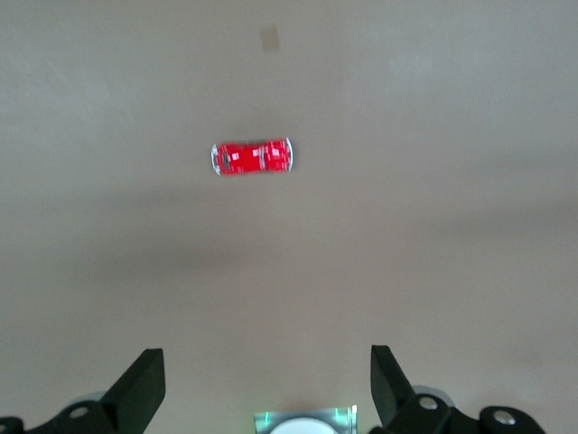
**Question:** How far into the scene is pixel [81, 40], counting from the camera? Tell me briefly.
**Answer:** Pixel [81, 40] lies at roughly 0.471 meters from the camera.

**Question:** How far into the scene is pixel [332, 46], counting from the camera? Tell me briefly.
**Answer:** Pixel [332, 46] lies at roughly 0.475 meters from the camera.

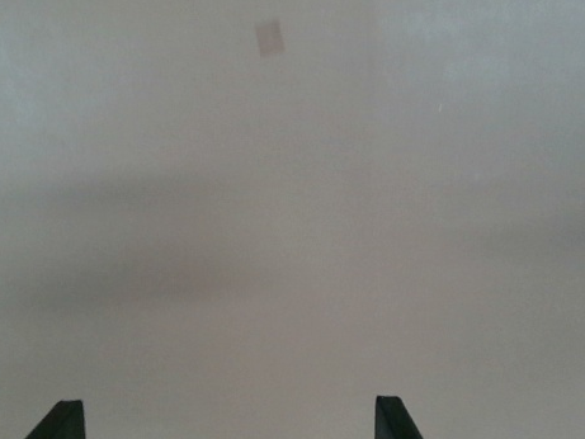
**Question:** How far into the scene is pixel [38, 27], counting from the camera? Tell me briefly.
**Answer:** Pixel [38, 27] lies at roughly 0.459 meters from the camera.

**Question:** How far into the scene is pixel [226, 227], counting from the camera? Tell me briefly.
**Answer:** Pixel [226, 227] lies at roughly 0.509 meters from the camera.

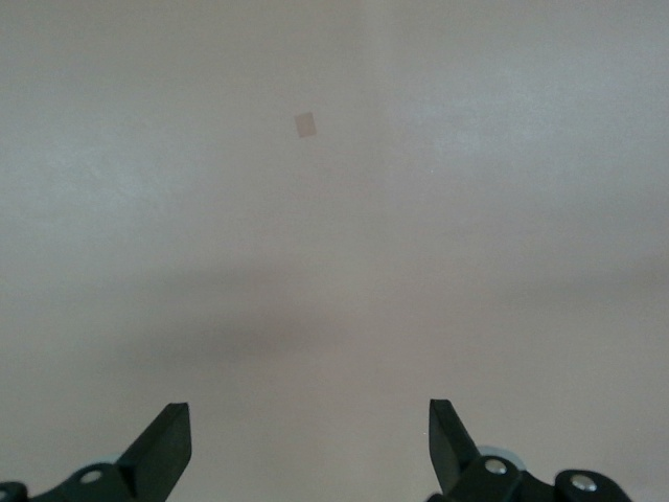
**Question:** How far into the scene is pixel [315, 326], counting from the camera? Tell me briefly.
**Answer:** Pixel [315, 326] lies at roughly 0.575 meters from the camera.

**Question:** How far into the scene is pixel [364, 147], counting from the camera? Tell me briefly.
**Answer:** Pixel [364, 147] lies at roughly 0.530 meters from the camera.

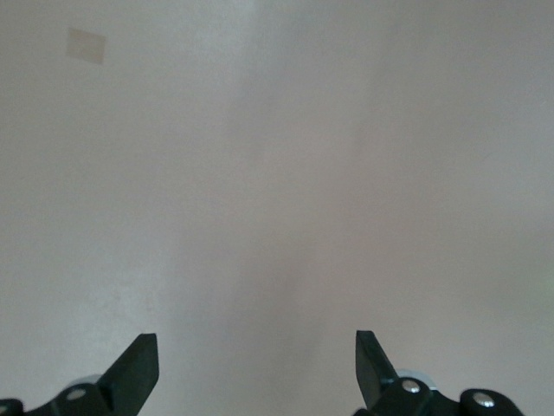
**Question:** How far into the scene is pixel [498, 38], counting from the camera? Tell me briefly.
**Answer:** Pixel [498, 38] lies at roughly 0.345 meters from the camera.

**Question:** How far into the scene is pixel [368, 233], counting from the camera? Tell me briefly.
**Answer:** Pixel [368, 233] lies at roughly 0.362 meters from the camera.

